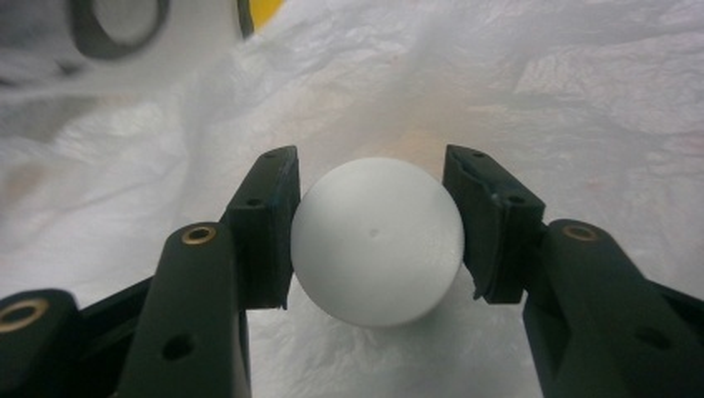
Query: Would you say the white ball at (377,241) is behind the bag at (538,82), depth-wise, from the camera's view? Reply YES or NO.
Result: NO
